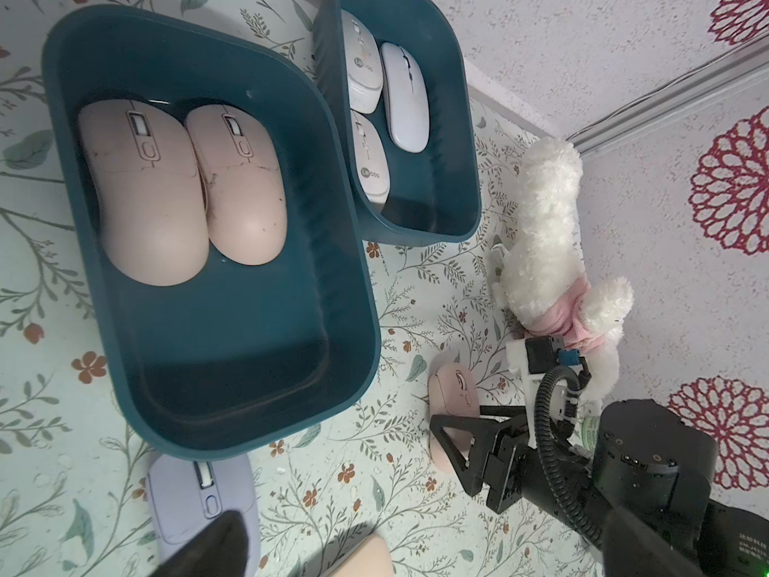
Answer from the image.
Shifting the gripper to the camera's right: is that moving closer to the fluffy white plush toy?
yes
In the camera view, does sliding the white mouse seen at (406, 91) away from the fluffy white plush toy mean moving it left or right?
left
